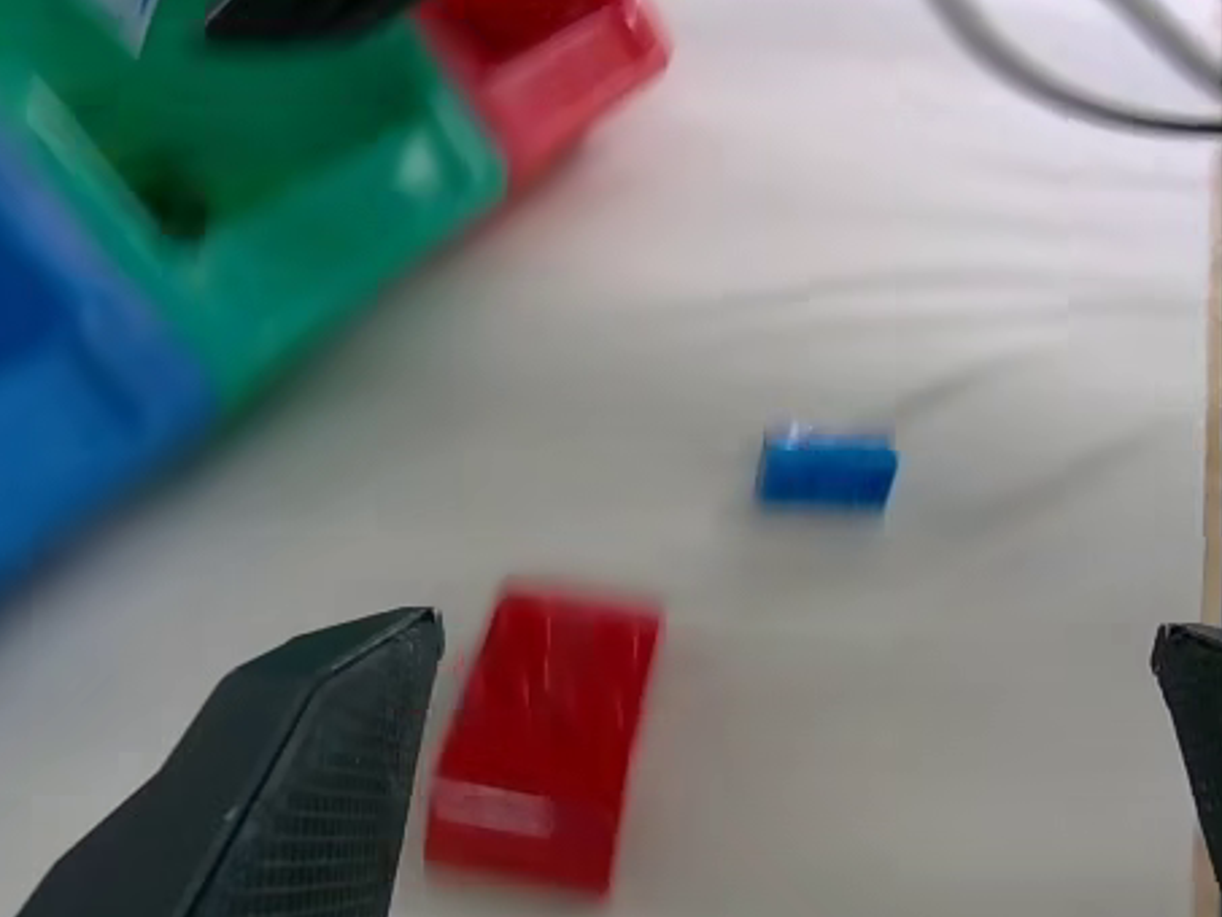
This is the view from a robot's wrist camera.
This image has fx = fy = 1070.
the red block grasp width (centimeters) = 3
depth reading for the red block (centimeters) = 18
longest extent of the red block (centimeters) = 5
